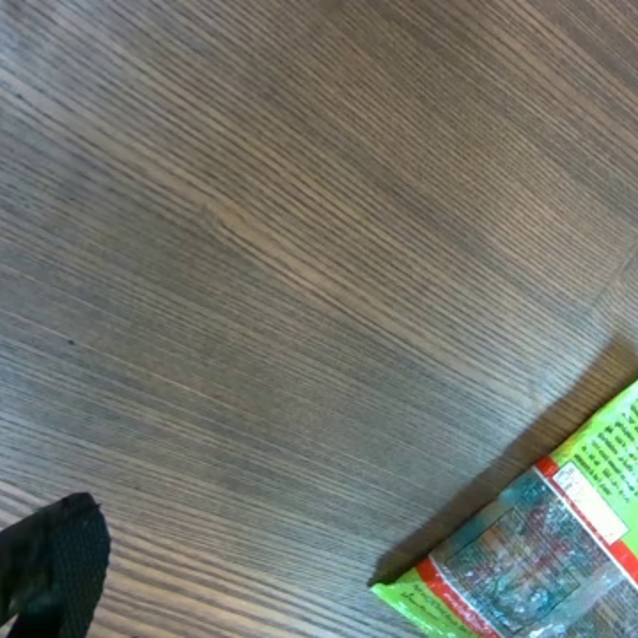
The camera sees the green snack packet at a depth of 273 mm.
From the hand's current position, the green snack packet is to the right.
